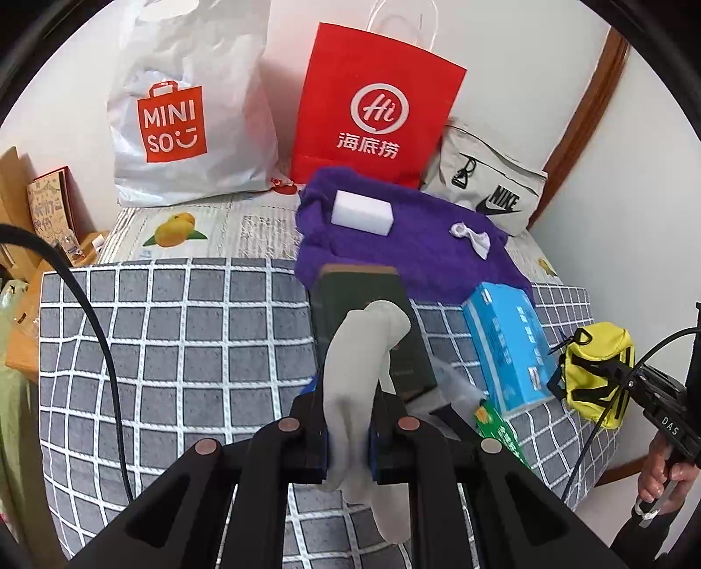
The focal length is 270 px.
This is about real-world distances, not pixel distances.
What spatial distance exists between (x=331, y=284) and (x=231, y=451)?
170 millimetres

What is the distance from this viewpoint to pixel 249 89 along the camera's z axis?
0.216 meters

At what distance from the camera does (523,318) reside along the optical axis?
27.8cm

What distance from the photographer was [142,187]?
10.58 inches

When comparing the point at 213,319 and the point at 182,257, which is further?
the point at 182,257

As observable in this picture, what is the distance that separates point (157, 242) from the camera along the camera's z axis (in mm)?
272

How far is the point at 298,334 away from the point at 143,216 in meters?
0.290

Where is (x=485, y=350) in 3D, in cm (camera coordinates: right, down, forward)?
(16.8, 5.6, 29.0)

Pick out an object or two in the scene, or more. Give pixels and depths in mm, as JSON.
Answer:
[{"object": "white glove", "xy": [359, 385], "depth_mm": 88}, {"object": "checked blanket", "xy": [175, 350], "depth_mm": 210}]

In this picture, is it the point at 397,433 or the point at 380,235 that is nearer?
the point at 397,433

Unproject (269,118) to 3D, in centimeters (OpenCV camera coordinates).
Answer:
(-10.9, -26.5, 30.5)

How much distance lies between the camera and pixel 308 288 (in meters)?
0.272

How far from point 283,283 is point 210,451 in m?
0.222

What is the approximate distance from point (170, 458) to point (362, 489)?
17.4 centimetres

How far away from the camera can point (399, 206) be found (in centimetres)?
43.1

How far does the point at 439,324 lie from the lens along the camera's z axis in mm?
314

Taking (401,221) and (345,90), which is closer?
(345,90)

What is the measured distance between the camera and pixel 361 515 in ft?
0.554
